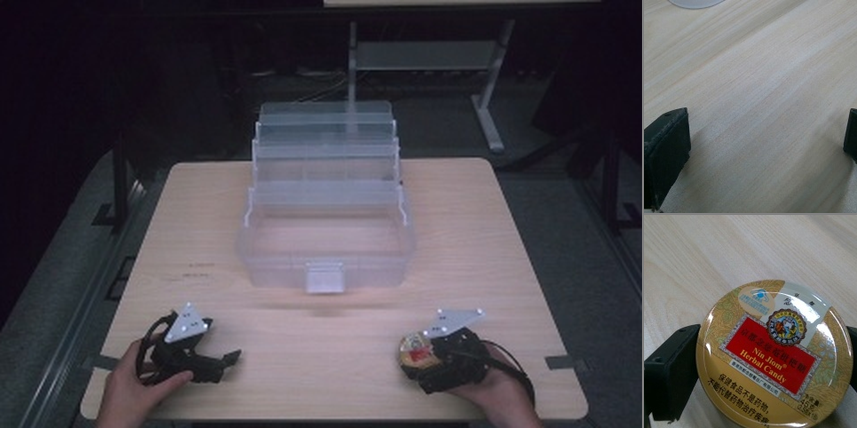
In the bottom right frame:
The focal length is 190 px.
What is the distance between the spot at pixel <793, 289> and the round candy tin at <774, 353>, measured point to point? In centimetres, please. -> About 3.3 centimetres.
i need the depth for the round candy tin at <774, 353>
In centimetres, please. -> Roughly 8.6 centimetres.
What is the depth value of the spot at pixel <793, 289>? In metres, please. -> About 0.096 metres from the camera.
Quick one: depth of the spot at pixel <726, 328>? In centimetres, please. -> About 7.7 centimetres.
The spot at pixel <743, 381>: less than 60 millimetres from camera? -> No
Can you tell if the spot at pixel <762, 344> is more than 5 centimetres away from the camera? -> Yes
